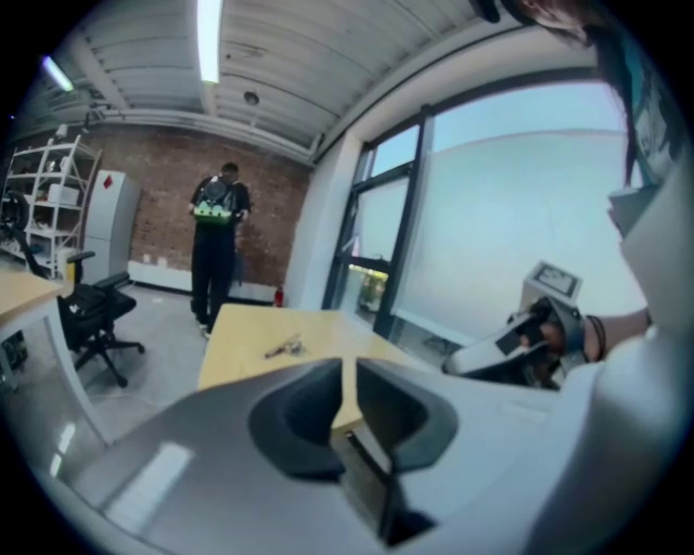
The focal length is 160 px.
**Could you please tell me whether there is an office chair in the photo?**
Yes, there is an office chair on the left side.

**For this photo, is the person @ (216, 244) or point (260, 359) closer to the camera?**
Point (260, 359).

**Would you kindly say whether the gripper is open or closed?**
It looks slightly open.

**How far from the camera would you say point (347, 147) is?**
1.724m.

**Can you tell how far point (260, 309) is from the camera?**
0.679m.

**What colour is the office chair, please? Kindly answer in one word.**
Black

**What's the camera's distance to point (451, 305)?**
0.864m.

